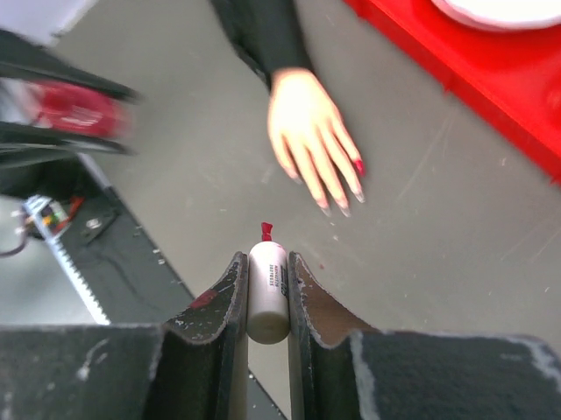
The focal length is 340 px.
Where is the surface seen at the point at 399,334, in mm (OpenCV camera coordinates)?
(12, 12, 34)

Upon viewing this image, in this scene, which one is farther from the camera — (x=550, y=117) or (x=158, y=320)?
(x=158, y=320)

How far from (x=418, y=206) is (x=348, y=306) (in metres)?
0.140

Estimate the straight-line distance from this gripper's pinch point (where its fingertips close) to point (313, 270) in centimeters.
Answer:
26.7

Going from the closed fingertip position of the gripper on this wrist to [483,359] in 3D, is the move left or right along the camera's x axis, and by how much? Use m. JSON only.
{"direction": "right", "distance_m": 0.023}

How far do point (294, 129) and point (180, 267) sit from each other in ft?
0.757

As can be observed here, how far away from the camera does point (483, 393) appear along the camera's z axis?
0.030m

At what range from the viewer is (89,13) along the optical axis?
558 millimetres

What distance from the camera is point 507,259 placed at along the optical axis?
0.360 metres

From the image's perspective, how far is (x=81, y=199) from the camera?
1.628 feet

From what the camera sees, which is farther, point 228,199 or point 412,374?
point 228,199

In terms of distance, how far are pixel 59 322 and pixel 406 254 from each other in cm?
47.6

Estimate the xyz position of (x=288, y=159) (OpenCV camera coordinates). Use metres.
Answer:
(0.010, -0.065, 0.417)

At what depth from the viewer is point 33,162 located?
18.5 cm

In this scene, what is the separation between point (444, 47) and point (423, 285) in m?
0.246

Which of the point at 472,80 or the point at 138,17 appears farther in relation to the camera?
the point at 138,17

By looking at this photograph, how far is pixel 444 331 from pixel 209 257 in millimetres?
286

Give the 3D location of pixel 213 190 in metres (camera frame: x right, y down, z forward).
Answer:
(-0.089, -0.030, 0.455)

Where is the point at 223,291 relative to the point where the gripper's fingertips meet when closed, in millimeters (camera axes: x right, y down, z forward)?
(-12, 2, -51)

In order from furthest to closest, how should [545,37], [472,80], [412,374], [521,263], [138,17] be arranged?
[138,17] > [545,37] > [521,263] > [472,80] > [412,374]

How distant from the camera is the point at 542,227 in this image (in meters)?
0.356

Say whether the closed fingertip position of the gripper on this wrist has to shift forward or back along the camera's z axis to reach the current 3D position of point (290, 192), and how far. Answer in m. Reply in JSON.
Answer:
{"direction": "forward", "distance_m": 0.280}

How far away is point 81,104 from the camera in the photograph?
14.6 centimetres

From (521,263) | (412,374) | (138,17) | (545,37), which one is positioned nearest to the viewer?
(412,374)

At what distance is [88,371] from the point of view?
31 mm

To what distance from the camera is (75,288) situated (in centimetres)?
48.2

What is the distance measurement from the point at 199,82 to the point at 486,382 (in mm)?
513
